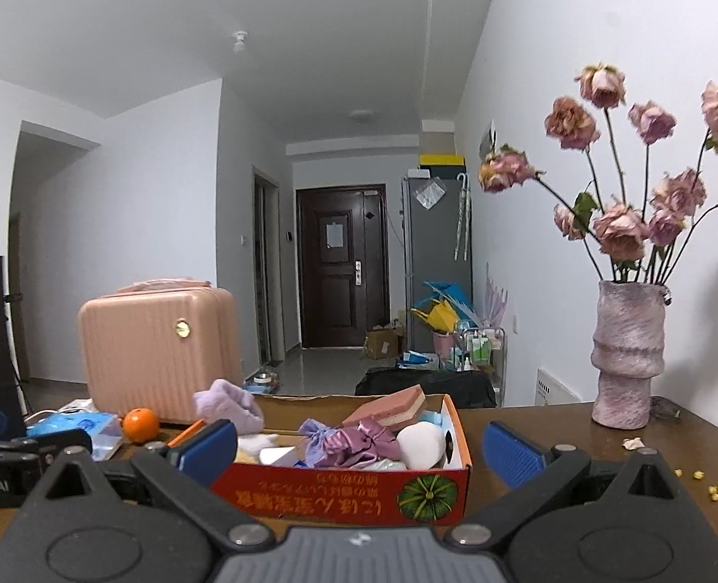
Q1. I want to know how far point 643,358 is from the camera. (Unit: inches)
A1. 18.0 inches

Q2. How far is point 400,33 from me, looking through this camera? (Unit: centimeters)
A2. 223.3 centimeters

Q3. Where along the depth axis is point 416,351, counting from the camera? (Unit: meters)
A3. 3.181 meters

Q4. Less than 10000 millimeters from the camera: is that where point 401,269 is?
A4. Yes

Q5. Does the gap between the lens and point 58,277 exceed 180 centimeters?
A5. Yes

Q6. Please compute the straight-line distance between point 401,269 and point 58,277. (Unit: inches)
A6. 160.3 inches

